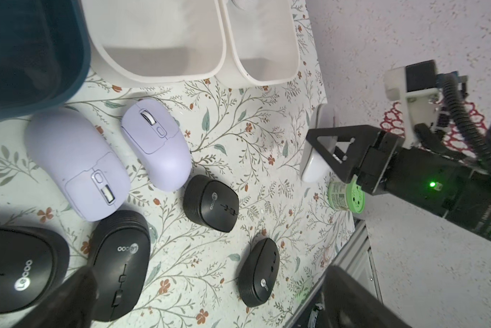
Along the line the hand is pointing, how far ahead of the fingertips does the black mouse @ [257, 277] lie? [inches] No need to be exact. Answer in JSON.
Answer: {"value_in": 7}
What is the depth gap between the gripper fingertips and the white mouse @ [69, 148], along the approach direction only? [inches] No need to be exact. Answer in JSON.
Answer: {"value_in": 5}
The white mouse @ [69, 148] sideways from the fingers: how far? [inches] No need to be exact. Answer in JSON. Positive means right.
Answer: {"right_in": -5}
